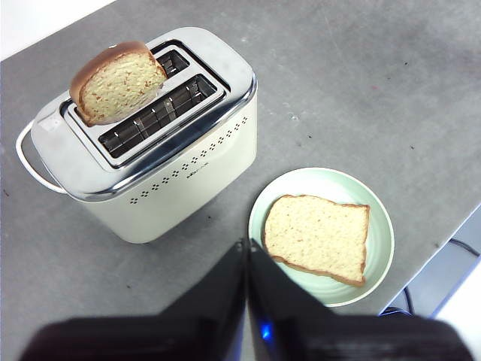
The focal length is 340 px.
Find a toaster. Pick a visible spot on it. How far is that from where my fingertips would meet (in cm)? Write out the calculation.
Where the fingertips would meet: at (245, 249), depth ~ 13.3 cm
Toaster: at (173, 150), depth ~ 35.7 cm
Ahead = object depth - fingertip depth = 35.7 - 13.3 = 22.4 cm
Right of the fingertips ~ -7.6 cm
Down from the fingertips ~ -5.9 cm
Distance = sqrt(ahead**2 + right**2 + down**2) = sqrt(22.4**2 + (-7.6)**2 + (-5.9)**2) = 24.4 cm
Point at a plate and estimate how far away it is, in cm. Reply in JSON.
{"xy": [322, 176], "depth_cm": 52.9}
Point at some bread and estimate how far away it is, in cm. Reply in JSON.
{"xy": [319, 236], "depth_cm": 48.9}
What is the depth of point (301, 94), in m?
0.619
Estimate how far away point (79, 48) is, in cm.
68.7
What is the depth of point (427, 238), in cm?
49.5
